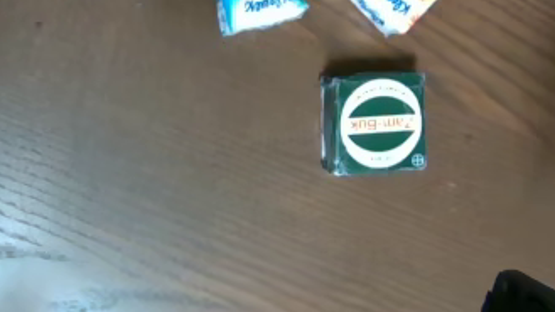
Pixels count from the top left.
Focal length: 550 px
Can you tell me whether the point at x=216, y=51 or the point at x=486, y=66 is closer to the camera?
point at x=216, y=51
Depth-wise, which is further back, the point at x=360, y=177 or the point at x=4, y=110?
point at x=360, y=177
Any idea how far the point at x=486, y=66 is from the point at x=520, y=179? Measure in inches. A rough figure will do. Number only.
3
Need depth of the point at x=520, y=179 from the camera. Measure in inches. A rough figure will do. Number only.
16
